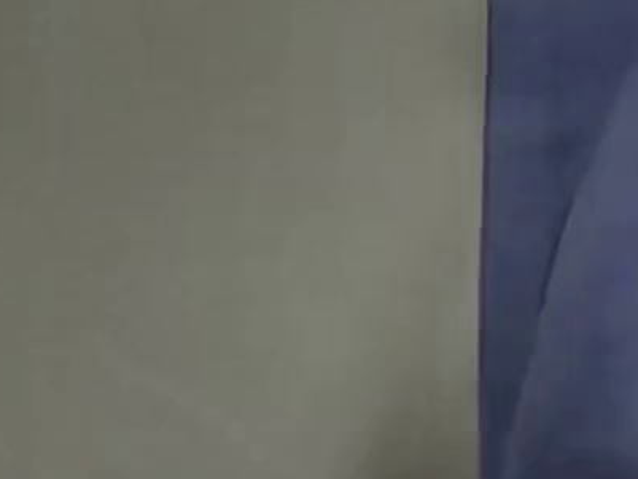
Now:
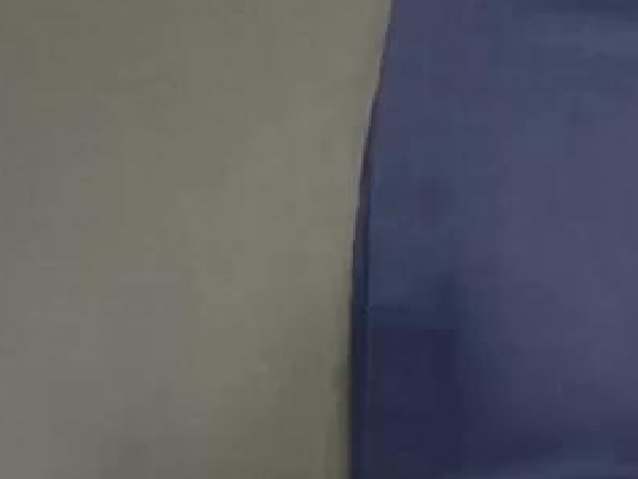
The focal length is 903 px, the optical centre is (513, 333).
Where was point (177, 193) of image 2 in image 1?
out of view
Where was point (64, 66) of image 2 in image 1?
out of view
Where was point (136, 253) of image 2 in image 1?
out of view
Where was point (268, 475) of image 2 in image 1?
out of view
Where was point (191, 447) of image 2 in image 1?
out of view
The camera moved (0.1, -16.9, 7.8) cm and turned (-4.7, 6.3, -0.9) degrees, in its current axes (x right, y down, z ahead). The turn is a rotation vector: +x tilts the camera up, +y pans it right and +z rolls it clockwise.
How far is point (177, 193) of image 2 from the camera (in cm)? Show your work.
Same point in image 1: out of view, so can't triangulate
Depth ≈ 23.8 cm
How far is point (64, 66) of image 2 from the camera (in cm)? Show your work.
Same point in image 1: out of view, so can't triangulate
Depth ≈ 26.2 cm
